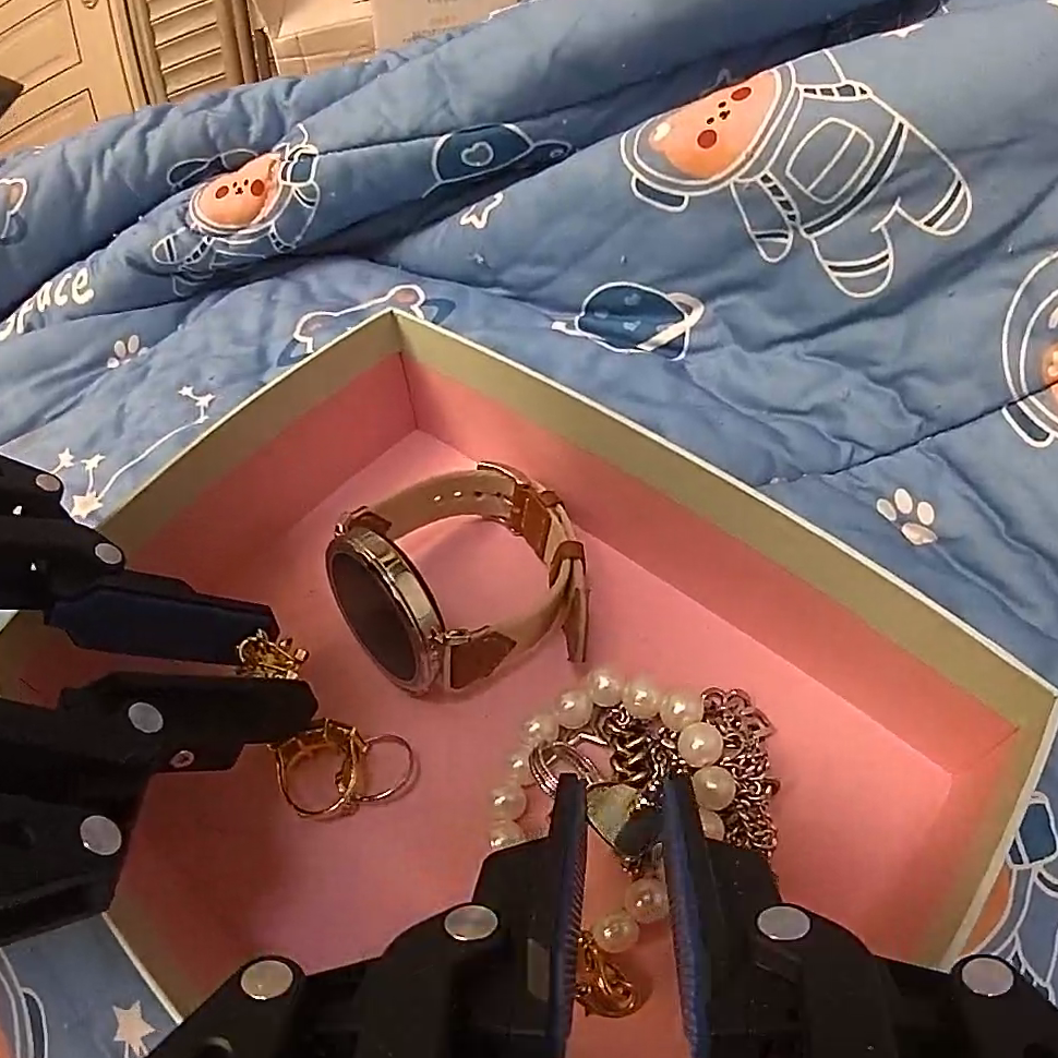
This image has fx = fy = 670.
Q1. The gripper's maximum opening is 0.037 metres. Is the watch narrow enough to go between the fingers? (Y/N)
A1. N

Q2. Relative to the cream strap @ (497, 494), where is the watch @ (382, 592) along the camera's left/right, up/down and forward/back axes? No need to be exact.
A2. Left: 0.02 metres, then down: 0.03 metres, then back: 0.04 metres

